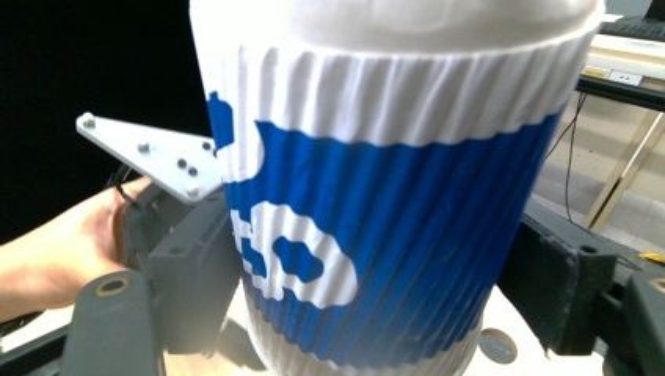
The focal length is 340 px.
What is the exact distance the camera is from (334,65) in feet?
0.135

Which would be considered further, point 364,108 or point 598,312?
point 598,312

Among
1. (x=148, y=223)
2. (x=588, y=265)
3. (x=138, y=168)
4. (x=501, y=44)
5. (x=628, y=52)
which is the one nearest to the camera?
(x=501, y=44)

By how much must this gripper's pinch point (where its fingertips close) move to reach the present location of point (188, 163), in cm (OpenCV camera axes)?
(-8.6, -1.9, 7.2)

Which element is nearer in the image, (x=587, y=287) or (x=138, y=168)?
(x=587, y=287)

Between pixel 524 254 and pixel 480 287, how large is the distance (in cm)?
1.9

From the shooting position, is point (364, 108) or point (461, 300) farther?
point (461, 300)

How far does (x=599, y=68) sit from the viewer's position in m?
1.239

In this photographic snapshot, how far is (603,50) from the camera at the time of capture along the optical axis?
1.250m

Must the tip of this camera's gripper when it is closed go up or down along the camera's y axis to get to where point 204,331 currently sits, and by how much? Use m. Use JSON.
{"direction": "down", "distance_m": 0.023}

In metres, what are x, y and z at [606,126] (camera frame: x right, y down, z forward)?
(1.079, -0.242, 1.330)

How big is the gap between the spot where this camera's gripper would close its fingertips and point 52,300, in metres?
0.223

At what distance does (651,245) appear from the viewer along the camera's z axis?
1409mm

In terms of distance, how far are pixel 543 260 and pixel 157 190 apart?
0.185m

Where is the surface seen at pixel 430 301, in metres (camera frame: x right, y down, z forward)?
(0.018, 0.021, 0.063)

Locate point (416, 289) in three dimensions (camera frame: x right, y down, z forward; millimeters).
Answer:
(15, 18, 60)

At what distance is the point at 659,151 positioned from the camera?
125.4cm

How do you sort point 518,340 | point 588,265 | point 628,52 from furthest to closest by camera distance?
1. point 628,52
2. point 518,340
3. point 588,265

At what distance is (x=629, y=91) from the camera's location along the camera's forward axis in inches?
34.95

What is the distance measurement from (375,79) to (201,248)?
4.8 centimetres

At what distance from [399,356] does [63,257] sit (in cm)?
22.4

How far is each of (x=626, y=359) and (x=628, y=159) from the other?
5.524ft

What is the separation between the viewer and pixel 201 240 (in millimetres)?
70

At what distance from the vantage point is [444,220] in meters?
0.053

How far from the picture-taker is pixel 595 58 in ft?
4.069

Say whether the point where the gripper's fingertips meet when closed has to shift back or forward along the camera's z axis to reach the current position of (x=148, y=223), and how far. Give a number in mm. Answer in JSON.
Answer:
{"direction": "forward", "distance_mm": 89}
